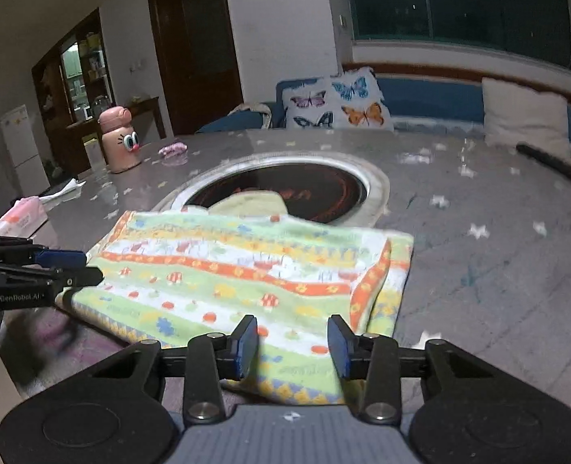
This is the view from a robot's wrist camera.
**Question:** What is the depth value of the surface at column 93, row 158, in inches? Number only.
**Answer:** 141.2

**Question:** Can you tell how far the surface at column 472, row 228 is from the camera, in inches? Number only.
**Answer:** 10.1

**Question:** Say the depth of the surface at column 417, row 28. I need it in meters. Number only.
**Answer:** 1.970

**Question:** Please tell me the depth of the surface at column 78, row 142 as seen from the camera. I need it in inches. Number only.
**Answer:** 129.1

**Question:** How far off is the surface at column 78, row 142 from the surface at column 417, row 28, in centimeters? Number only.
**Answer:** 417.2

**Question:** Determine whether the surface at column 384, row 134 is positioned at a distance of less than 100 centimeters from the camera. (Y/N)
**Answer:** Y.

